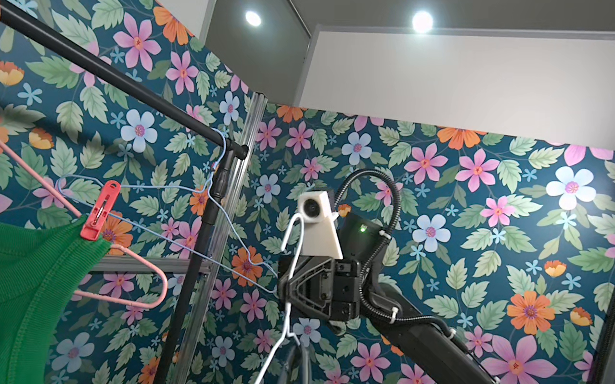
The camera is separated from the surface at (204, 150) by 937 mm.
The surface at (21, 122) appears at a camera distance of 586 mm.
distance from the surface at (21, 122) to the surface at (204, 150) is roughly 404 mm
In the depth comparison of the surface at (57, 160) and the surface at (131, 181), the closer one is the surface at (57, 160).
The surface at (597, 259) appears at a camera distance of 631 mm.
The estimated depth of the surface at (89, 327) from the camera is 748 mm.
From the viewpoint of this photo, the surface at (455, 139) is 796 mm away.
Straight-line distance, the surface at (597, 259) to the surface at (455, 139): 382 mm.
